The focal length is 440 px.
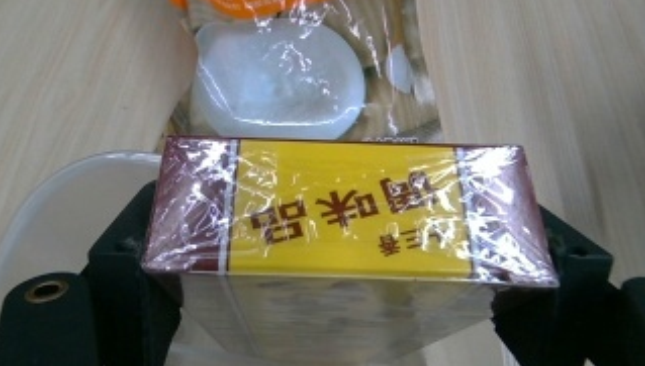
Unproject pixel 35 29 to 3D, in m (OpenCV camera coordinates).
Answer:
(-0.178, -0.095, 0.255)

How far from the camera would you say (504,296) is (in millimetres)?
72

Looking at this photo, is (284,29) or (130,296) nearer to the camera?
(130,296)

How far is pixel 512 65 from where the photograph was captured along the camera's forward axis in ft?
0.930

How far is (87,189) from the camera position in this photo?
0.120 m

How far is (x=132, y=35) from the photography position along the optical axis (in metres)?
0.261

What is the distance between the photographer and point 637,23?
0.318m

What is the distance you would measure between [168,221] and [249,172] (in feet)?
0.048

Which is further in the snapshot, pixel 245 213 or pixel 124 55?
pixel 124 55

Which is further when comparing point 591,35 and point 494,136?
point 591,35

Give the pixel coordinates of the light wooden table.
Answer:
(11,75)

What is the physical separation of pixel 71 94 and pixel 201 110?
9.5 cm

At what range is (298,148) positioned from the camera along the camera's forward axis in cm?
7.3

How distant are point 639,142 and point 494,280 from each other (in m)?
0.255

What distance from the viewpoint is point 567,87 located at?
279mm

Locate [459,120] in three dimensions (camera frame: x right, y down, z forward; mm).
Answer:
(78, -36, 257)

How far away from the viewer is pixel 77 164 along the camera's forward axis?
11.6cm
